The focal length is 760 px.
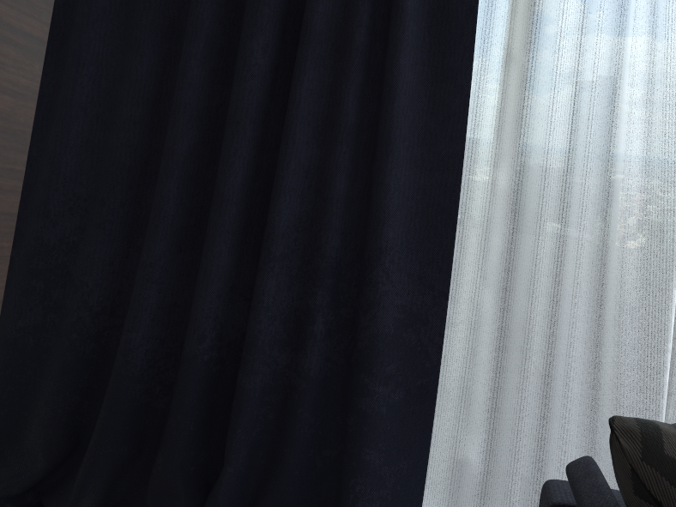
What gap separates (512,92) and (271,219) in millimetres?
789

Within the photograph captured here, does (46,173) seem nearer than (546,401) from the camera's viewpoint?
No

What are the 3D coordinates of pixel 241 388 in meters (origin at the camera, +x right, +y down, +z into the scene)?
(-0.27, 0.38, 2.19)

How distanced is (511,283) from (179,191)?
1000 millimetres

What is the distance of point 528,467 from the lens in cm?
216

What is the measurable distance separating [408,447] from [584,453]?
0.47m

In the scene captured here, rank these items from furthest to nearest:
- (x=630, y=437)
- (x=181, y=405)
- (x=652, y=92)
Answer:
1. (x=181, y=405)
2. (x=652, y=92)
3. (x=630, y=437)

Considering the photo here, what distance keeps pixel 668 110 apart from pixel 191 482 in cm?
171

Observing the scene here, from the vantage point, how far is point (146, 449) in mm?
2350

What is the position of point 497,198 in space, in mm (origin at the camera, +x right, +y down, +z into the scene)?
(459, -160, 2199)

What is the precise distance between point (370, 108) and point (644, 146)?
772 mm

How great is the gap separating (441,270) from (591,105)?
64cm

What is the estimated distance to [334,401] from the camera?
88.9 inches

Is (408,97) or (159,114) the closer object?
(408,97)

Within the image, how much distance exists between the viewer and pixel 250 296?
229cm

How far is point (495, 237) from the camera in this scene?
86.1 inches

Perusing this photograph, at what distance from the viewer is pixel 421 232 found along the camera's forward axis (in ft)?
7.10

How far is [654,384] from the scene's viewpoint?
2.10 m

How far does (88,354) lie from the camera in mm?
2344

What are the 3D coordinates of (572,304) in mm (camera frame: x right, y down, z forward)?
(654, 140, 2167)

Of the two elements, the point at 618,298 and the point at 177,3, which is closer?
the point at 618,298

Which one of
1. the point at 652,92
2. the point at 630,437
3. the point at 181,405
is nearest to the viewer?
the point at 630,437

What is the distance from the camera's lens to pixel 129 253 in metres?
2.35
